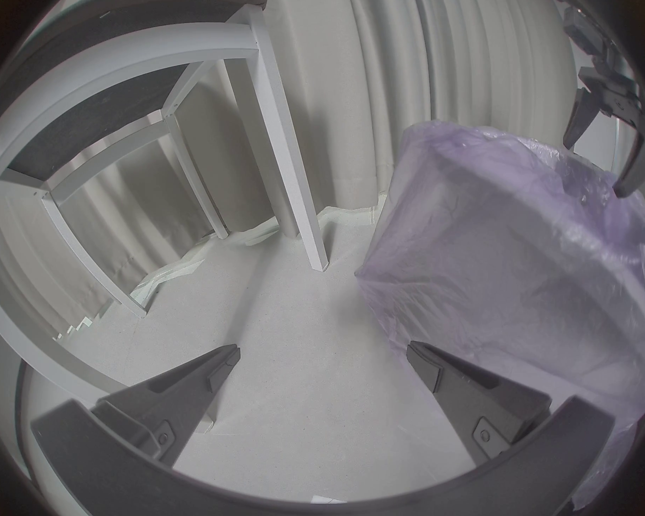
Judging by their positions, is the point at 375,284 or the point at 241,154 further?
the point at 241,154

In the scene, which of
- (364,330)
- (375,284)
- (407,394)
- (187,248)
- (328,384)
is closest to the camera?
(407,394)

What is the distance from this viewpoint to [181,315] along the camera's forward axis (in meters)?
0.34

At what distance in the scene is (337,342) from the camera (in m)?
0.25

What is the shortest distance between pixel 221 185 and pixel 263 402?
468 mm

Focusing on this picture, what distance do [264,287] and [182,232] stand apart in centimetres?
34.0

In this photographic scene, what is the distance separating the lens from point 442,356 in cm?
6.7

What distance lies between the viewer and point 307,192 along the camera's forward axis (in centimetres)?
26.7

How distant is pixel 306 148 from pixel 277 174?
11.1 centimetres

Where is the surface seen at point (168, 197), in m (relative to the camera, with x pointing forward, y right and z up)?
(0.403, -0.433, 0.171)

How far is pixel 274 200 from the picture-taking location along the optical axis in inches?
14.76

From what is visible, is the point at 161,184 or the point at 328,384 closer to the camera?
the point at 328,384

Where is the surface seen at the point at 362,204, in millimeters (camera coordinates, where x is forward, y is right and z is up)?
(460, 104, 139)

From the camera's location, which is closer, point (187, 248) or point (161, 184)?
point (161, 184)

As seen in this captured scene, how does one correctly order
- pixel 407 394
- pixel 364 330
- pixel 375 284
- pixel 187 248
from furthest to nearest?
1. pixel 187 248
2. pixel 375 284
3. pixel 364 330
4. pixel 407 394

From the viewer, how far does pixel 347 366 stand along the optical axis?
0.734 feet

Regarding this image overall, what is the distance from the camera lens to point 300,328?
279 millimetres

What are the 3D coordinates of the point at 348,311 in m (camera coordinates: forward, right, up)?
(0.287, 0.042, -0.085)

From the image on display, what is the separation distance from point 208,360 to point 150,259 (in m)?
0.60

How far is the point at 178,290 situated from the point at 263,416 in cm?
39.6

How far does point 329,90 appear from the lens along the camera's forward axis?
0.29 meters

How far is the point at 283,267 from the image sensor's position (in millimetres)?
395

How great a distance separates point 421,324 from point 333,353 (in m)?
0.13
